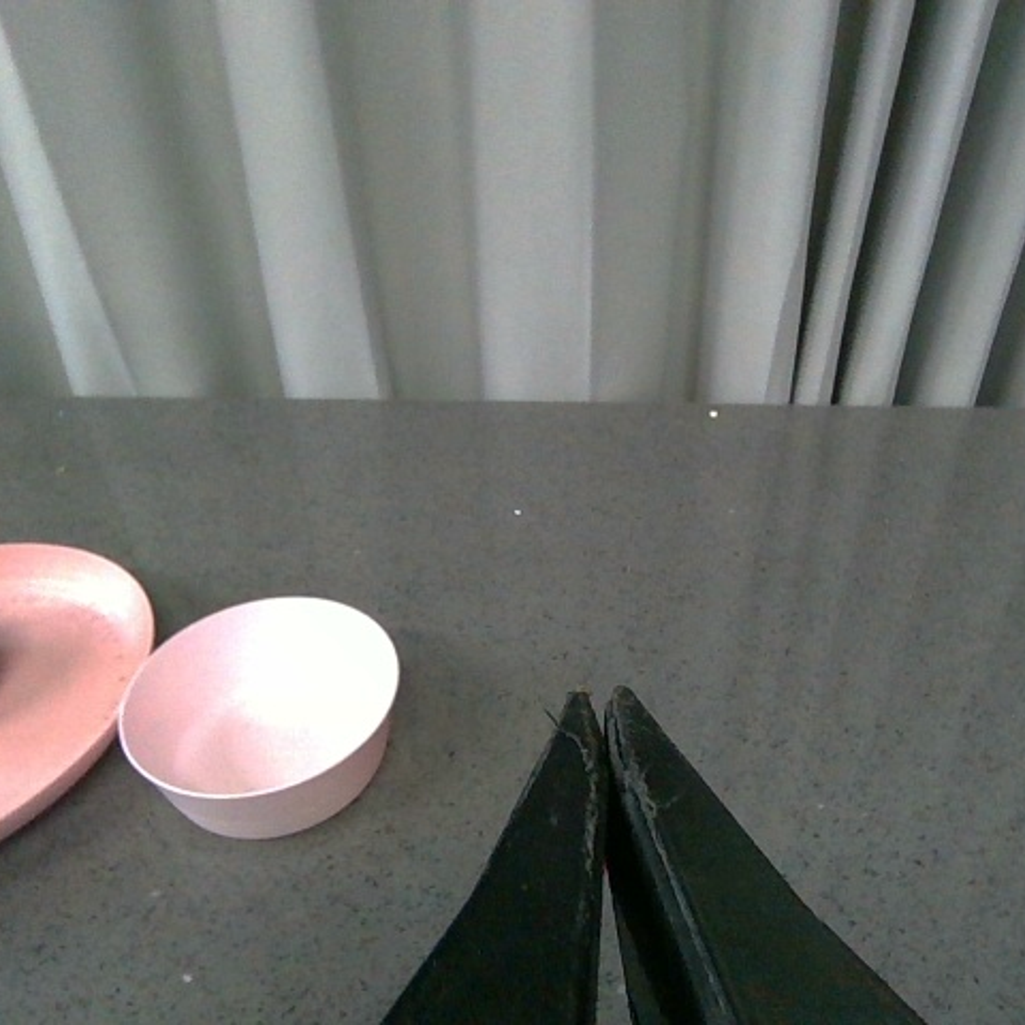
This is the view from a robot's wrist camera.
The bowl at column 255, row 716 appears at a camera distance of 41.0 cm.
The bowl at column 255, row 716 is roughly 11.8 cm across.
